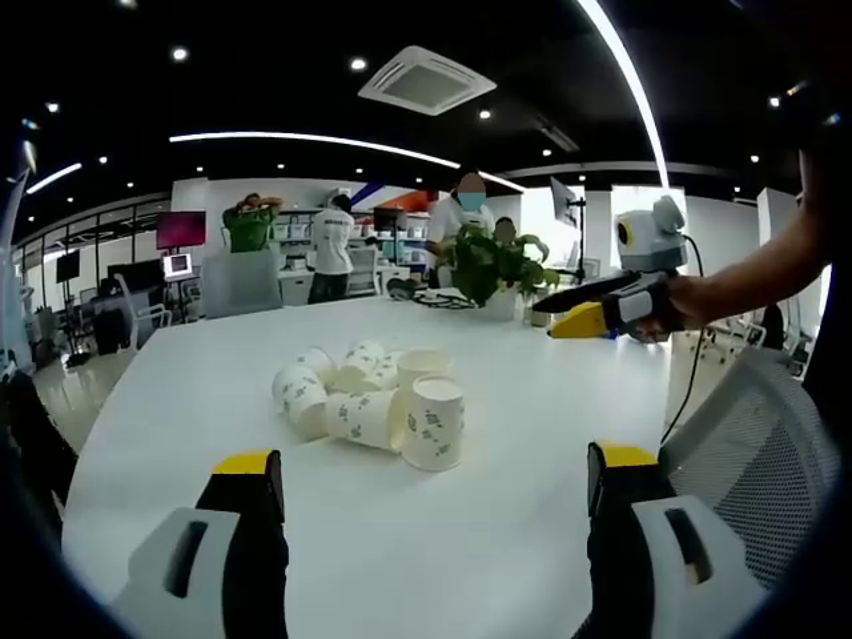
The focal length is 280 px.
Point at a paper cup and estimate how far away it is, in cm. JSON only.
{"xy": [435, 412], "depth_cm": 25.1}
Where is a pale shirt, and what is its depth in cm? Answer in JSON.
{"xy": [333, 222], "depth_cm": 233.6}
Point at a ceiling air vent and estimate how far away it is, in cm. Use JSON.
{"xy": [421, 80], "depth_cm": 184.1}
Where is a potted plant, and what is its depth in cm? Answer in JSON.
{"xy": [493, 269], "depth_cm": 81.0}
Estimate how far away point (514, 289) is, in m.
0.876
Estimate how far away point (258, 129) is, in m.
2.545
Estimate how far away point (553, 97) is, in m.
2.413
